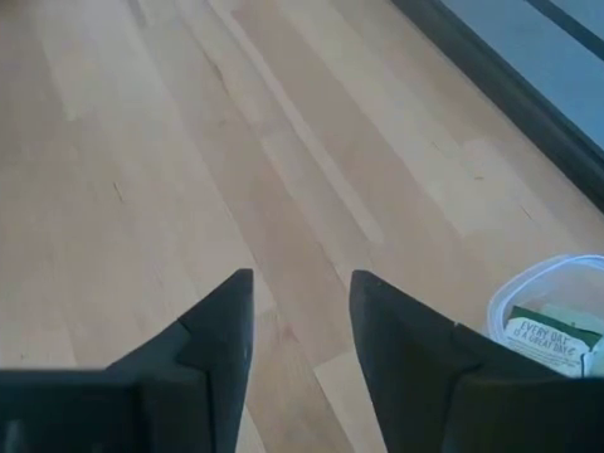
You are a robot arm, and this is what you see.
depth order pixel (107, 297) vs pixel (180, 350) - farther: Pixel (107, 297).
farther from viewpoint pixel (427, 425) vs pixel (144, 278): Pixel (144, 278).
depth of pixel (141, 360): 6 cm.
